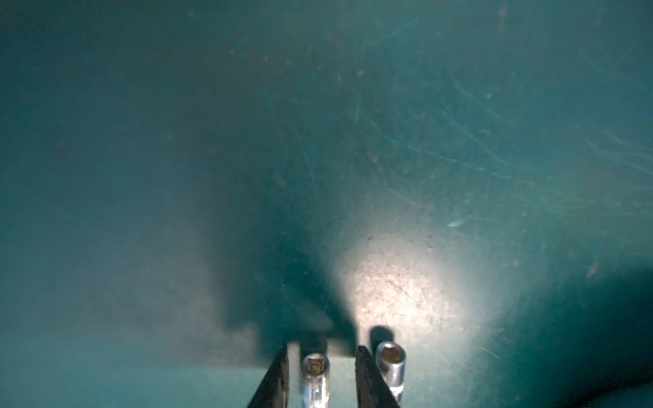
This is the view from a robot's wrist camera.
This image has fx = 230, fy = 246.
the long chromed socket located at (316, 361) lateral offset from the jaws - 0.003 meters left
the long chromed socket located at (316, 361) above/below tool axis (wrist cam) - 0.004 meters down
